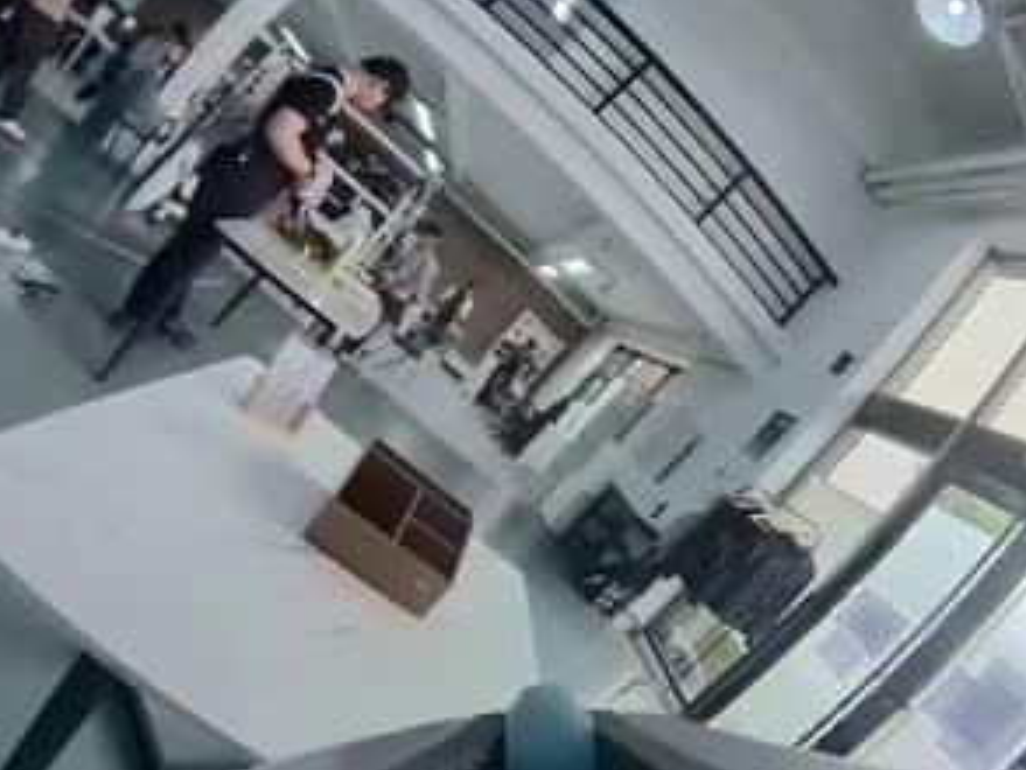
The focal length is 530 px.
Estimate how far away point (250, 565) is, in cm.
51.4
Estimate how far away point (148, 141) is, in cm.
318.2
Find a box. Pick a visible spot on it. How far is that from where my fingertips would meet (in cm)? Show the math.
Where the fingertips would meet: at (572, 700), depth ≈ 11.0 cm
Box: at (414, 547), depth ≈ 70.6 cm
Forward = object depth − fingertip depth = 70.6 − 11.0 = 59.6 cm
Right of the fingertips ≈ -17.3 cm
Down from the fingertips ≈ 7.1 cm
Straight-line distance = √(forward² + right² + down²) = √(59.6² + (-17.3)² + 7.1²) = 62.5 cm
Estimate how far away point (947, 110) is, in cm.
354.7
